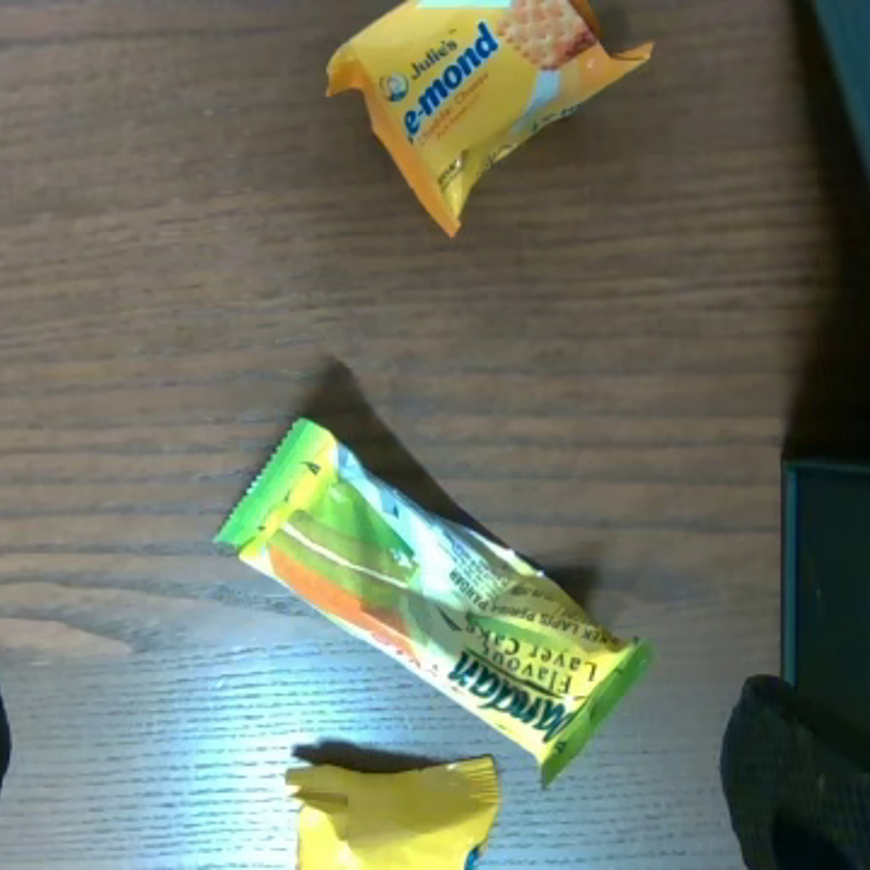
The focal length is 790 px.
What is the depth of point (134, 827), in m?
0.255
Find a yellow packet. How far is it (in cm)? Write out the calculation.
Location: (383, 820)
Edges: (300, 822), (496, 811)
Size in pixels = √((496 − 300)² + (822 − 811)²) = 196 px
Physical size ≈ 5.8 cm
Distance = focal length × physical size ÷ size in pixels = 790 × 5.8 ÷ 196 = 23.4 cm
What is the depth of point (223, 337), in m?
0.247
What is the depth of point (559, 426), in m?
0.241
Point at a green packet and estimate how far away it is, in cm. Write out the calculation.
Location: (436, 593)
Edges: (266, 470), (602, 719)
Size in pixels = √((602 − 266)² + (719 − 470)²) = 418 px
Physical size ≈ 11.6 cm
Distance = focal length × physical size ÷ size in pixels = 790 × 11.6 ÷ 418 = 21.9 cm
